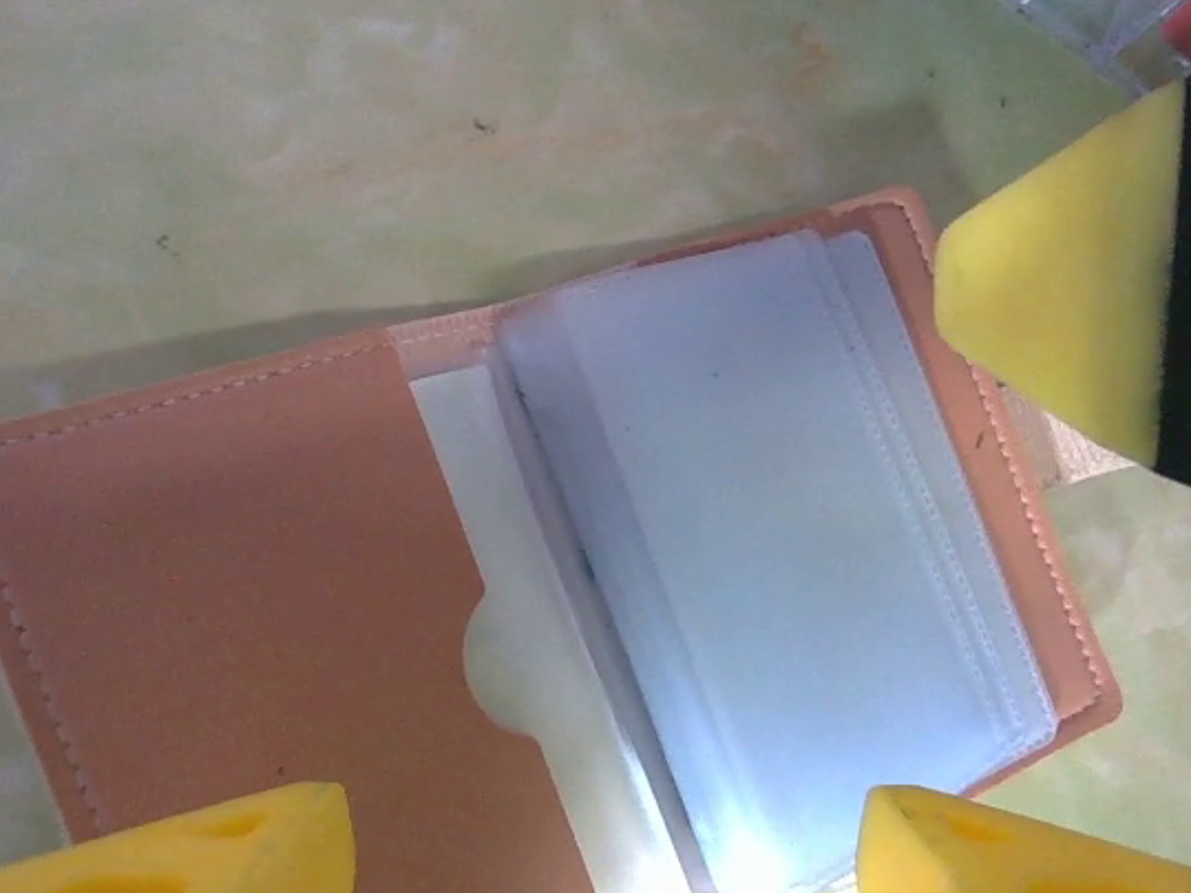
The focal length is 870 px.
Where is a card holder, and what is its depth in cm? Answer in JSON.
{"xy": [224, 573], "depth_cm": 12.1}
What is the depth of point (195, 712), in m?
0.118
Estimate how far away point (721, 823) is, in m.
0.136
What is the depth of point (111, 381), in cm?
12.4
